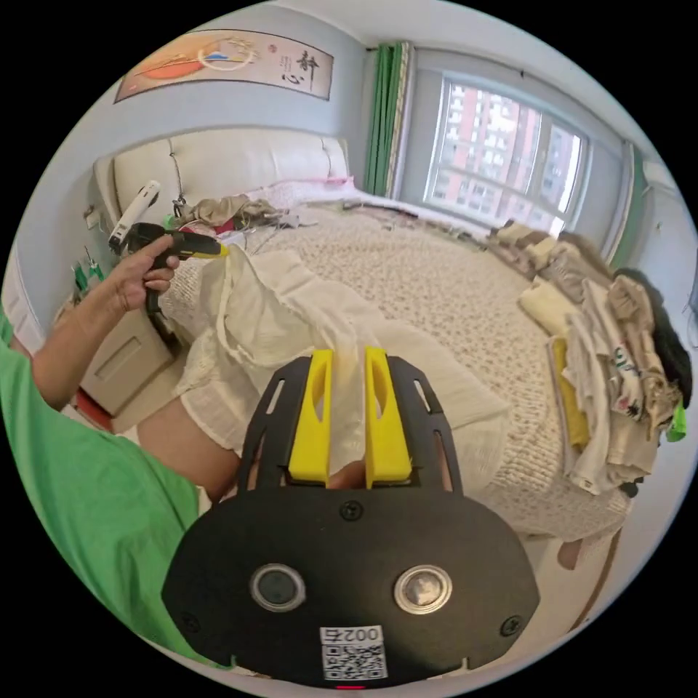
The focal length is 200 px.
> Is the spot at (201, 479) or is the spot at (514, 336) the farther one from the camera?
the spot at (514, 336)
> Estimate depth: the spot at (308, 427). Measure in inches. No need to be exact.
about 3in
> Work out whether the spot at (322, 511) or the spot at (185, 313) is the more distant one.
the spot at (185, 313)
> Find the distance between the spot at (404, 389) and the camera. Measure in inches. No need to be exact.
about 3in
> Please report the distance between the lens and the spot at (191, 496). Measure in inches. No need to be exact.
about 8in
